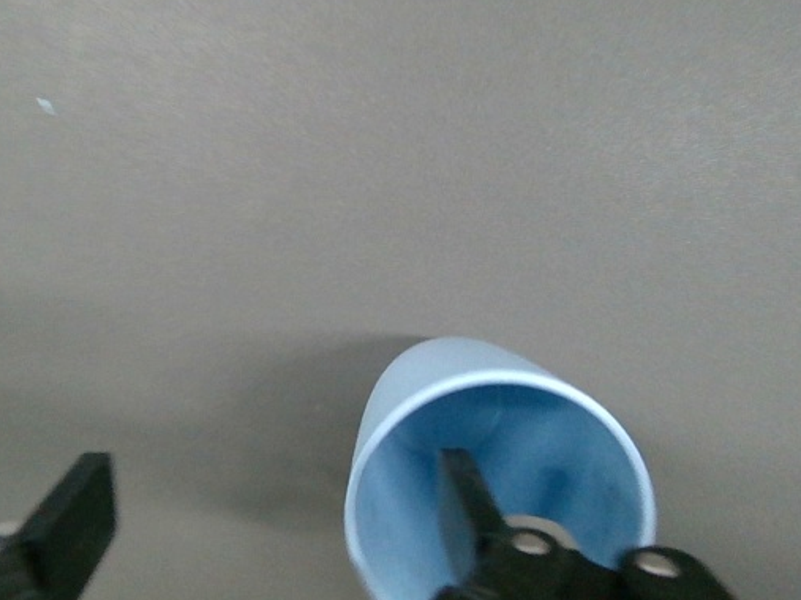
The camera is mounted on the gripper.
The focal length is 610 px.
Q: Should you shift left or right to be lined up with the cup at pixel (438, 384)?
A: I'm going with right.
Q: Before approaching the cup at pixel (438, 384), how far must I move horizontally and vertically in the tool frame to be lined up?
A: Move 4.6 cm to the right and 2.6 cm up.
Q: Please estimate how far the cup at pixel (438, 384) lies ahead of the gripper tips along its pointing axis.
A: 1.6 cm ahead.
